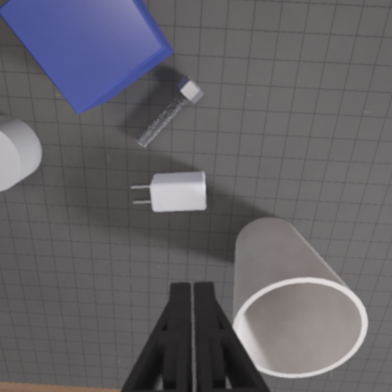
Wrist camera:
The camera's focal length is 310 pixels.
The cup at pixel (x=295, y=311) is how far from the camera, in m? A rough figure will do.
0.24 m.
does the camera sit more than 0.1 m from point (x=269, y=44)
Yes.
what depth is the charger at pixel (x=175, y=191) at
Answer in m. A rough figure will do.
0.23 m.
